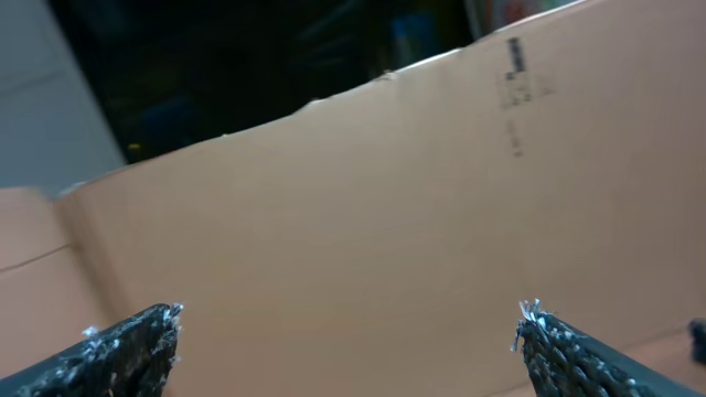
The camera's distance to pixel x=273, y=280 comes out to 746 millimetres.
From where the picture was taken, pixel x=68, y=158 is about 2215 millimetres away.
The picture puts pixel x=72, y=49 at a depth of 2206 millimetres.
